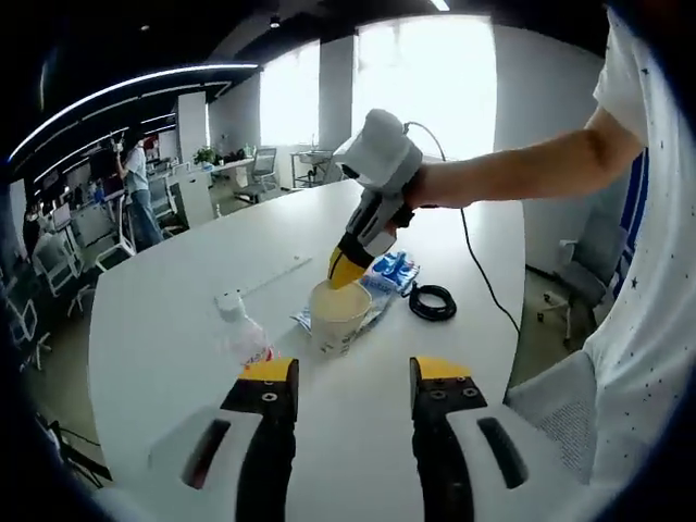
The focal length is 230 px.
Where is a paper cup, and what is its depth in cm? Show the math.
Position in the image: (337, 310)
Edges: (311, 317), (363, 317)
Apparent span = 363 - 311 = 52 px
Physical span ≈ 5.5 cm
Distance from the camera = focal length × physical span / apparent span = 230 × 5.5 / 52 = 24.3 cm
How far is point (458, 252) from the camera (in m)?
0.701
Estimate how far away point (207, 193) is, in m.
2.582
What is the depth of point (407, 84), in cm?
201.2
